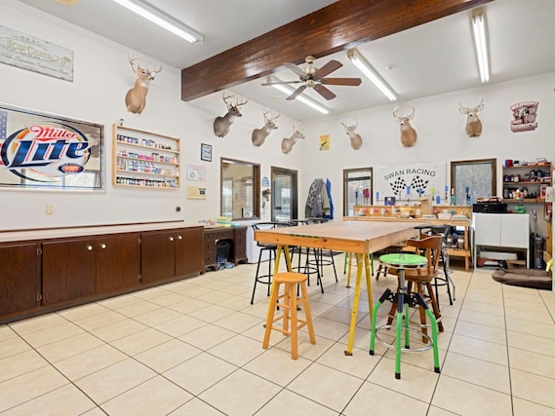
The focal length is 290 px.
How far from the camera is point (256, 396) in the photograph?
6.45 feet

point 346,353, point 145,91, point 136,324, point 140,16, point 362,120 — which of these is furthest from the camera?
point 362,120

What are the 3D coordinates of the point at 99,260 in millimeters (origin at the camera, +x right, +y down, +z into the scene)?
(-2294, 680, 3822)

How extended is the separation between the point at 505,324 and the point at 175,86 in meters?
5.99

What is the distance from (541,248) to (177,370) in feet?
21.6

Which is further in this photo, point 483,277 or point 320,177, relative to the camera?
point 320,177

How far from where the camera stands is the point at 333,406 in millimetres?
1854

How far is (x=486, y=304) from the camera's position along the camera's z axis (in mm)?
3737

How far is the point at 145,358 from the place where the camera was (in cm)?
245

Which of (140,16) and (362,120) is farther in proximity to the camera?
(362,120)

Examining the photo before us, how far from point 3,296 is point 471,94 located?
27.4ft

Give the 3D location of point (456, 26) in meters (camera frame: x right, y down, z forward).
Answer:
(2.47, -2.50, 4.05)

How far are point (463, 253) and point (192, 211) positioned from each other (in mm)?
5264

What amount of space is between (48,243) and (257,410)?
3.06 metres

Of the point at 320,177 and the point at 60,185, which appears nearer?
the point at 60,185

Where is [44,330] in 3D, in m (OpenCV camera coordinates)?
(-2.36, 1.24, 3.00)

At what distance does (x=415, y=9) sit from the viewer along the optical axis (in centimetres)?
308

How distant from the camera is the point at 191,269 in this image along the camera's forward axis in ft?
16.5

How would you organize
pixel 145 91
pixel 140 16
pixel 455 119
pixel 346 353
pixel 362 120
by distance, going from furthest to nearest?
1. pixel 362 120
2. pixel 455 119
3. pixel 145 91
4. pixel 140 16
5. pixel 346 353

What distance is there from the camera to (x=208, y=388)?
6.72 feet

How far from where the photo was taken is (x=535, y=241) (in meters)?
5.45

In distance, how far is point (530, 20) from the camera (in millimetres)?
3932

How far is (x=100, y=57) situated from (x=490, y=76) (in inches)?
269
